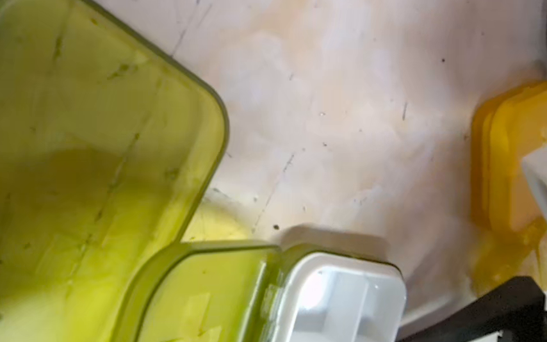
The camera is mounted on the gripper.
more distant of the spot at (412, 325) / the spot at (71, 148): The spot at (412, 325).
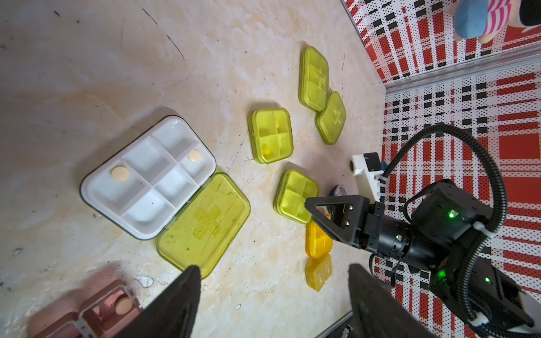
more distant of the spot at (297, 273) / the spot at (346, 179): The spot at (346, 179).
